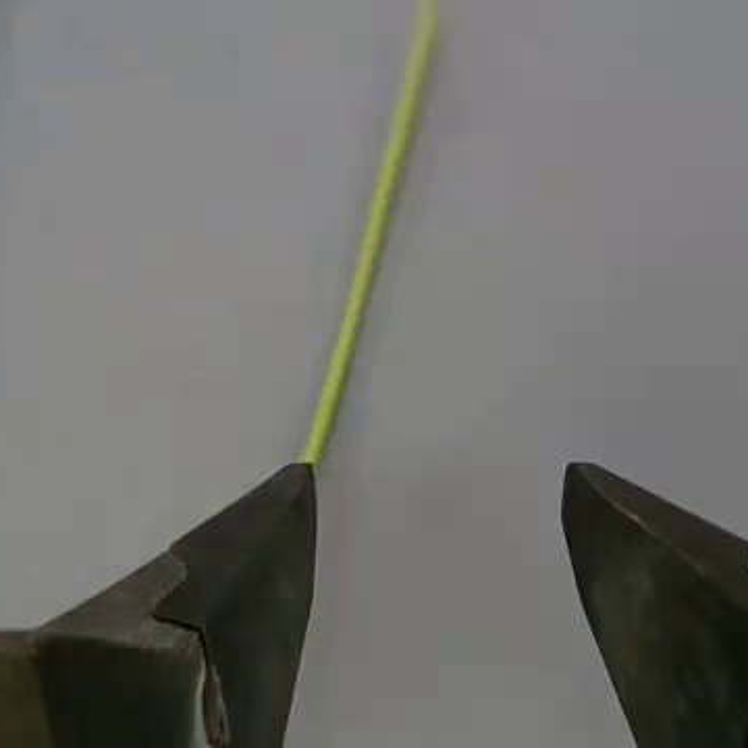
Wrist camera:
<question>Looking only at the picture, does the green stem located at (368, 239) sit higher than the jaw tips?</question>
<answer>yes</answer>
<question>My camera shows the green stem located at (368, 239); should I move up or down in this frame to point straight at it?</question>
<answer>up</answer>
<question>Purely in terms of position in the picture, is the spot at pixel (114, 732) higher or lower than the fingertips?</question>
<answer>lower</answer>
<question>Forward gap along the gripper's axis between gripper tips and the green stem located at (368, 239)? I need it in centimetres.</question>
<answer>approx. 8.6 cm</answer>
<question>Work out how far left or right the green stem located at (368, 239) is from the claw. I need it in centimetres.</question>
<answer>1.3 cm to the left</answer>
